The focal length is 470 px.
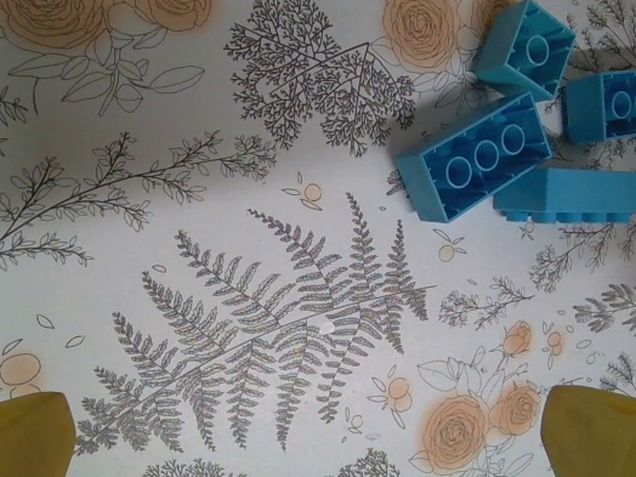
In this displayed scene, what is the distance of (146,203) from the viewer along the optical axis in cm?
17.1

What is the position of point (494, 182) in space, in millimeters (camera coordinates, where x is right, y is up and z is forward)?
(76, 24, 206)

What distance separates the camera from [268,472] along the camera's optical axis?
0.654 ft

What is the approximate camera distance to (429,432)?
23.0 cm

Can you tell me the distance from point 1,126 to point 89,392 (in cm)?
9.7

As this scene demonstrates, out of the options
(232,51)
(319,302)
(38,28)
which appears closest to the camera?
(38,28)

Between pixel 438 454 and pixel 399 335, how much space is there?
0.220 feet

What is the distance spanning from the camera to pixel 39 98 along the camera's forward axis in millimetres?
155

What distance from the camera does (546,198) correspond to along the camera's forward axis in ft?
0.673

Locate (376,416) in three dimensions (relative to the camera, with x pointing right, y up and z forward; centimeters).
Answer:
(2.7, -8.2, 21.8)

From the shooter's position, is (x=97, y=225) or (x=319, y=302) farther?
(x=319, y=302)

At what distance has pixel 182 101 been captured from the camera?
173 millimetres

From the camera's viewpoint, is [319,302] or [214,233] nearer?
[214,233]

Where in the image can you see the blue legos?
[475, 162]

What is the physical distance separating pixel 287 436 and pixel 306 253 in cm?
7.9

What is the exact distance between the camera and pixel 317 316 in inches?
7.95

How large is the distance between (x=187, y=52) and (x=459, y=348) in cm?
18.0

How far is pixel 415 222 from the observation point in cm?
21.7
